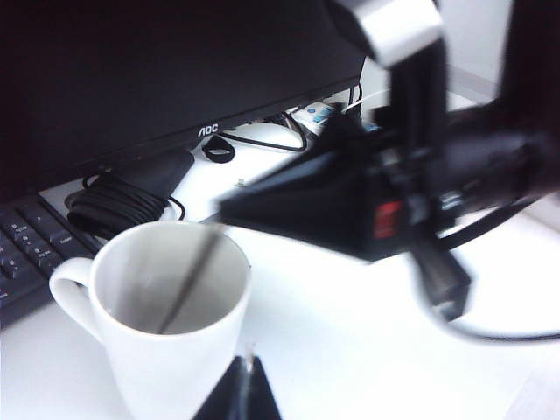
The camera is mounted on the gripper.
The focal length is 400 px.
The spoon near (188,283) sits 25.7 cm from the camera.
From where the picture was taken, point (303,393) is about 30.0 cm away.
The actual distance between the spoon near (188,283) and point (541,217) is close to 51.6 cm.
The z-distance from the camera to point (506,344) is 37.3 cm.
